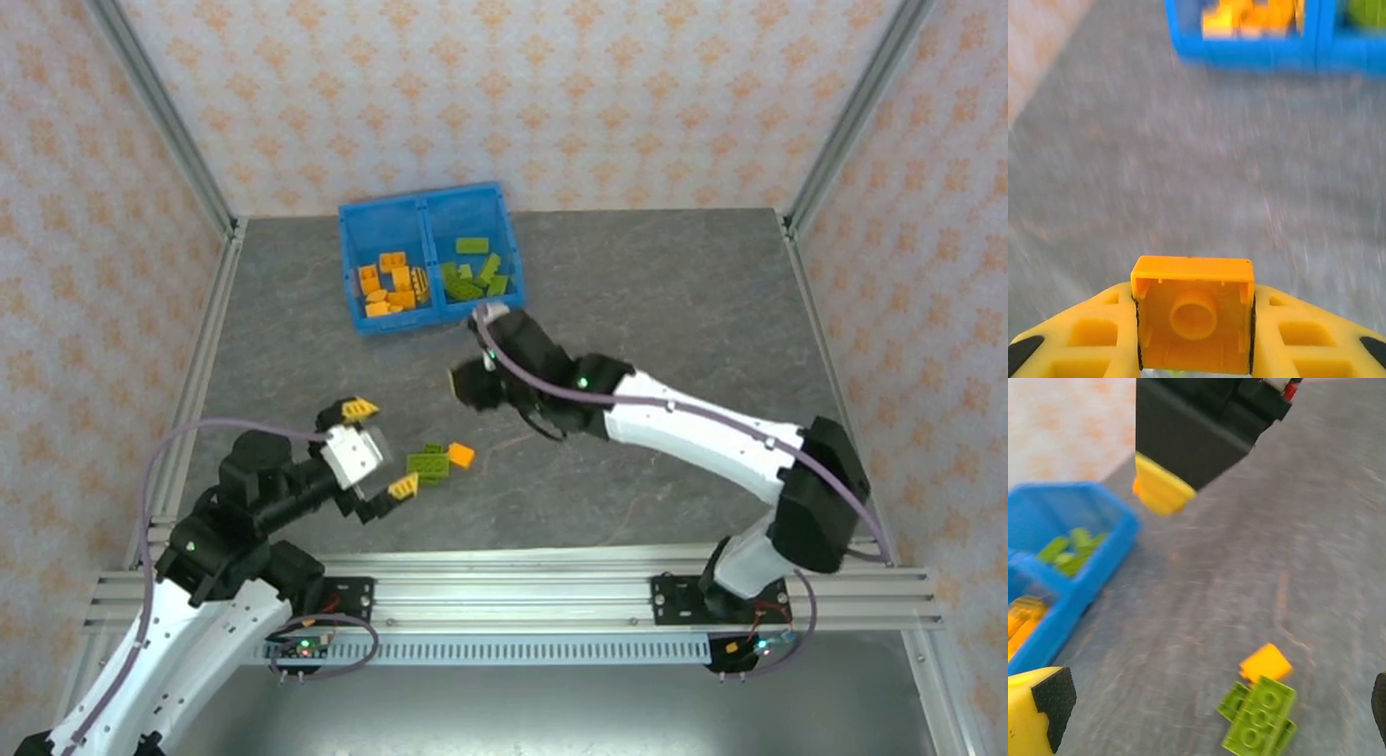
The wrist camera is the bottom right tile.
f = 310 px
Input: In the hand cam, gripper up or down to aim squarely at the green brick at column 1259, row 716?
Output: Looks like down.
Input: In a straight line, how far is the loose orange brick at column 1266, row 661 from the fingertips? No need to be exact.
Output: 218mm in a straight line.
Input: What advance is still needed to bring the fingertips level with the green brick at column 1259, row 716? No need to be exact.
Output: That'd be 101mm.
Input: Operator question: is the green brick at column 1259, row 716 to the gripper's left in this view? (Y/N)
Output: N
